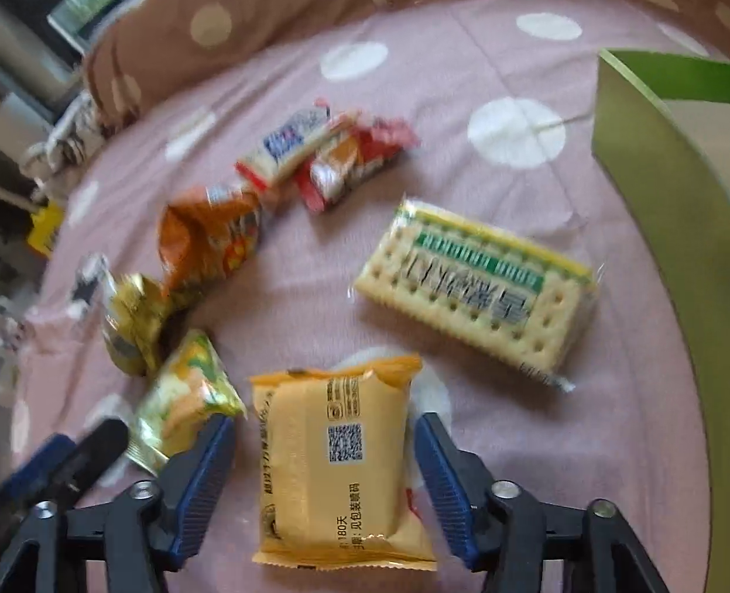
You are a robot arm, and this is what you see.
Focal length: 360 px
If I drew a straight line from the red packet at (x=352, y=159) to the blue-and-white packet at (x=287, y=145), how long would it be? Roughly is fine.

61 millimeters

Please report how much more distance separates the camera from the orange bag at (x=206, y=235) than from the cracker packet at (x=476, y=289). Roughly is fine.

56 millimeters

How far into the scene is the gold packet at (x=132, y=324), counting from the camera? Roughly is fine.

177 millimeters

Estimate, in the real 3D scene, the distance from the gold packet at (x=132, y=324) to the orange bag at (x=206, y=235). Roughly is fine.

70 millimeters

From the camera's point of view, is pixel (x=549, y=416) more than 68 millimeters away?

yes

How far do you reckon the yellow packet at (x=335, y=463) is from pixel (x=202, y=484)? Roughly is fine.

47 millimeters

Range to the red packet at (x=352, y=159)? Roughly is fine.

206 millimeters

